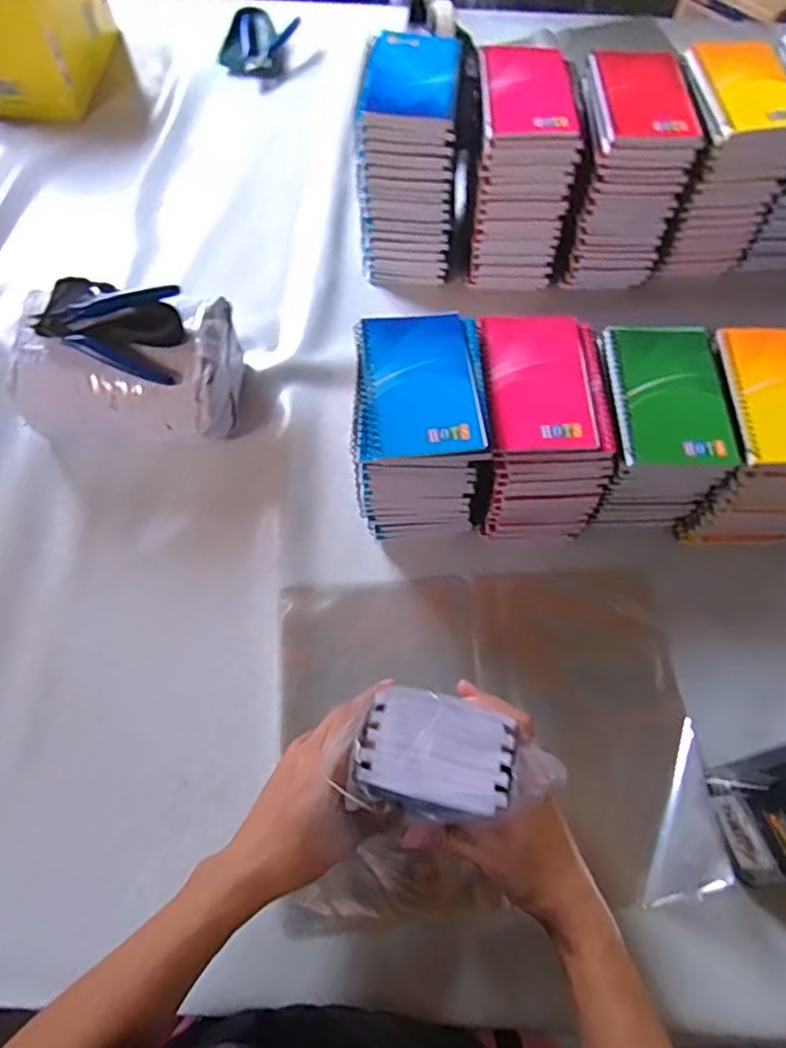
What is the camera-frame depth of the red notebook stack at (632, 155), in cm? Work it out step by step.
Opposite edges: (646, 51), (623, 288)
Real span across the line of sight ≈ 25.0 cm
Apparent span = √((646 - 623)² + (288 - 51)²) = 238 px
Focal length ≈ 610 px
Distance from the camera = focal length · real span / apparent span = 610 · 25.0 / 238 = 64.1 cm
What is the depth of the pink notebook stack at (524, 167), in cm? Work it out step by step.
Opposite edges: (533, 46), (521, 289)
Real span across the line of sight ≈ 26.3 cm
Apparent span = √((533 - 521)² + (289 - 46)²) = 243 px
Distance from the camera = focal length · real span / apparent span = 610 · 26.3 / 243 = 66.0 cm
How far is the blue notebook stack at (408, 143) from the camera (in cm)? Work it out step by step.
Opposite edges: (410, 31), (397, 284)
Real span across the line of sight ≈ 26.8 cm
Apparent span = √((410 - 397)² + (284 - 31)²) = 253 px
Distance from the camera = focal length · real span / apparent span = 610 · 26.8 / 253 = 64.6 cm
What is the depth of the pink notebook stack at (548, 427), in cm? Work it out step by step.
Opposite edges: (548, 316), (549, 538)
Real span across the line of sight ≈ 19.5 cm
Apparent span = √((549 - 548)² + (538 - 316)²) = 222 px
Distance from the camera = focal length · real span / apparent span = 610 · 19.5 / 222 = 53.6 cm
